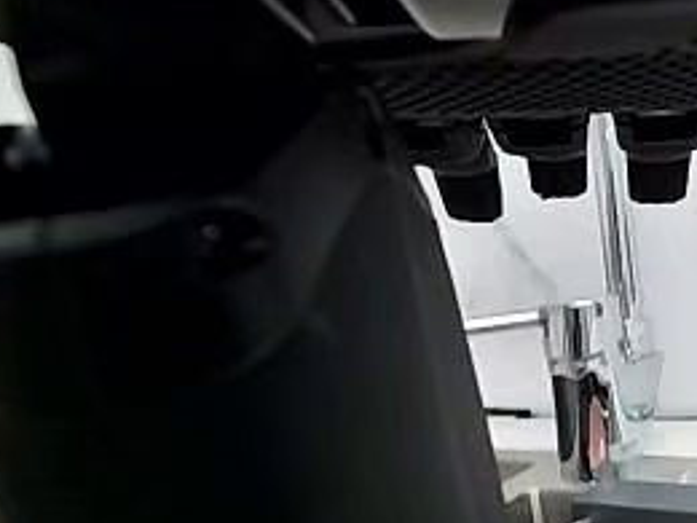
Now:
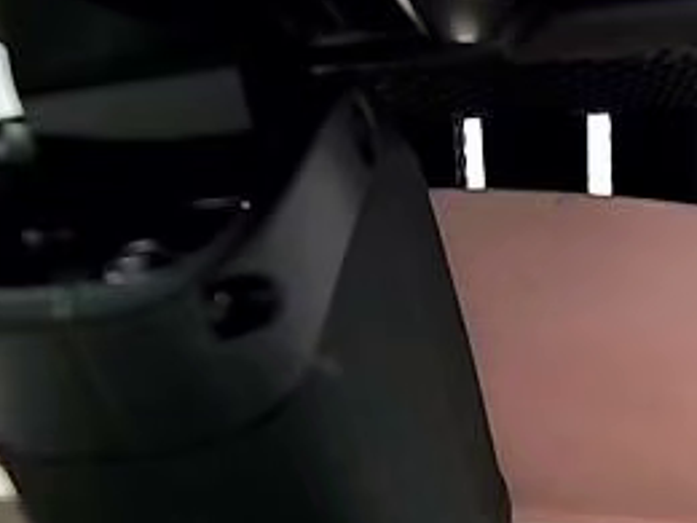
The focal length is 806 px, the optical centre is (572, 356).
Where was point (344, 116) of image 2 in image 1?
on the gripper
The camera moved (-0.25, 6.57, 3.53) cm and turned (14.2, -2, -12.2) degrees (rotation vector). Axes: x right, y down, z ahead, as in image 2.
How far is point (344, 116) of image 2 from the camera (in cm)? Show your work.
In image 1: it moves with the camera, so can't triangulate
Depth by eye ≈ 5.9 cm
